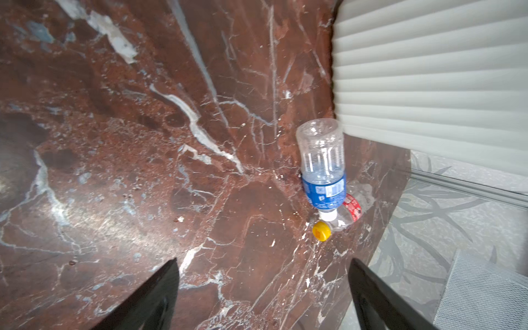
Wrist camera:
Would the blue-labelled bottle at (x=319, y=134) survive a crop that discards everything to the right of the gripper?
no
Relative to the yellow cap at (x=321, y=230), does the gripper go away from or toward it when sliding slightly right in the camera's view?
toward
